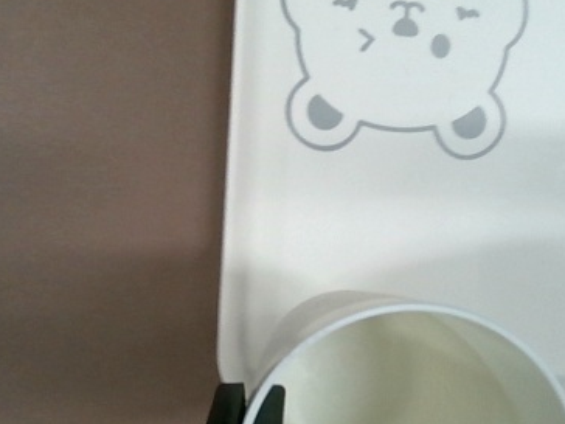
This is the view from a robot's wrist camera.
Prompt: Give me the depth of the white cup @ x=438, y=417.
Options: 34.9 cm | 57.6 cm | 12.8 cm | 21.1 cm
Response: 21.1 cm

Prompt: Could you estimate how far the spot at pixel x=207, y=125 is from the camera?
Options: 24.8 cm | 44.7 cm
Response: 24.8 cm

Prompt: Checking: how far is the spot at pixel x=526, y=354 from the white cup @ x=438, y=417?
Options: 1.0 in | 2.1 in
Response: 2.1 in

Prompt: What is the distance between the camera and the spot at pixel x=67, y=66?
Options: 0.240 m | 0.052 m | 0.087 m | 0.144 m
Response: 0.240 m

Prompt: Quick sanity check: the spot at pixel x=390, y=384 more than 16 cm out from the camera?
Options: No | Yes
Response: Yes

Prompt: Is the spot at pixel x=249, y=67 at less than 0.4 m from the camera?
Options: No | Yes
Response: Yes

